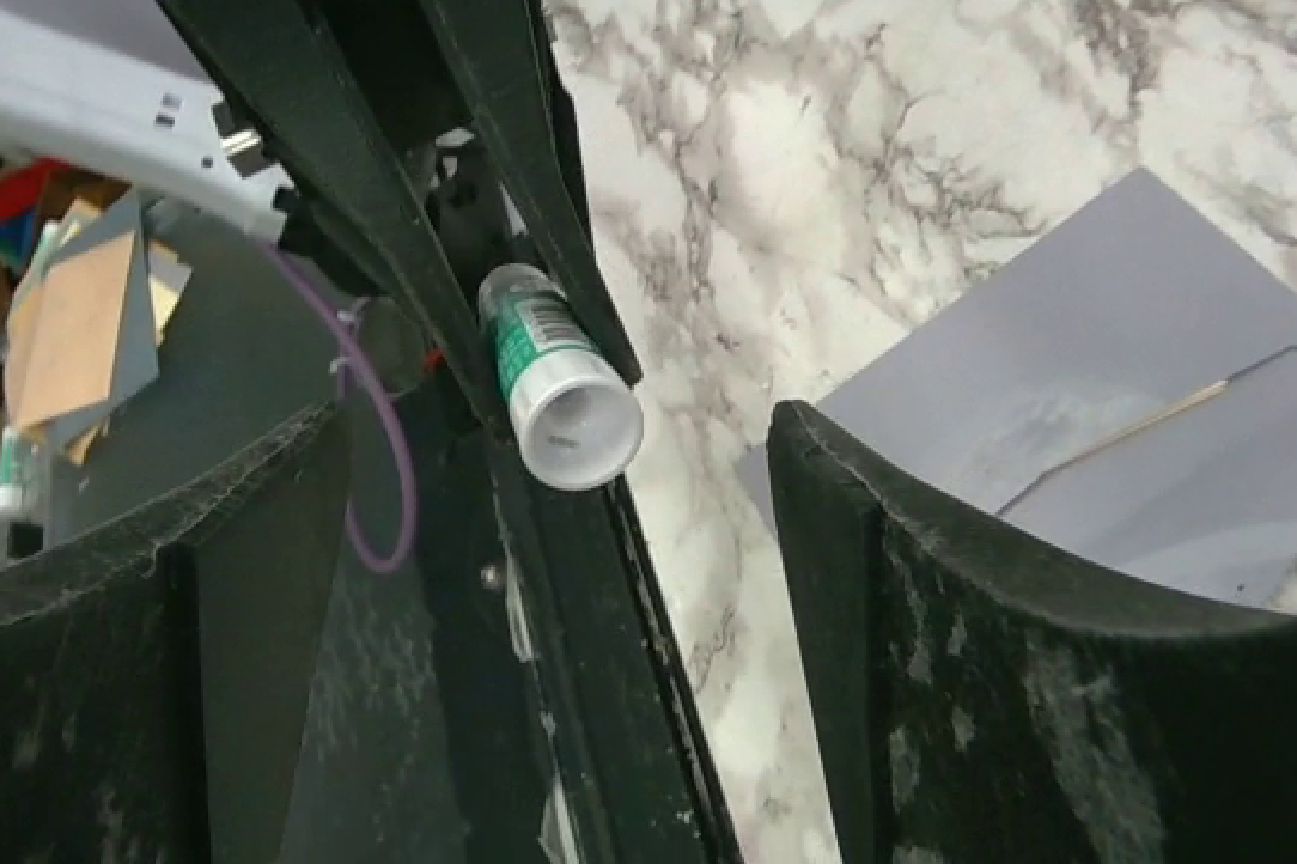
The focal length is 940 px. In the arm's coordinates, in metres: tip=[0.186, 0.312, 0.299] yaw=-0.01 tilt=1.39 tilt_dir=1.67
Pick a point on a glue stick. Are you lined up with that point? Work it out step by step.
Glue stick: at (577, 422)
Where the gripper would land if lowered straight down: (556, 421)
Gap right in the picture ≈ 0.003 m
Gap up in the picture ≈ 0.000 m
Picture right, in the arm's axes = (cos(yaw), sin(yaw)) = (cos(-0.01), sin(-0.01)) = (1.000, -0.010)
Picture up, in the arm's axes = (-sin(yaw), cos(yaw)) = (0.010, 1.000)
Move = gap right × picture right + gap up × picture up = 0.003 × (1.000, -0.010) + 0.000 × (0.010, 1.000) = (0.003, 0.000) m
New position = tip + move = (0.186, 0.312) + (0.003, 0.000) = (0.189, 0.312) m
Length of the move = √(0.003² + 0.000²) = 0.003 m
Lined up (within 0.02 m)? 0.003 < 0.02, so yes
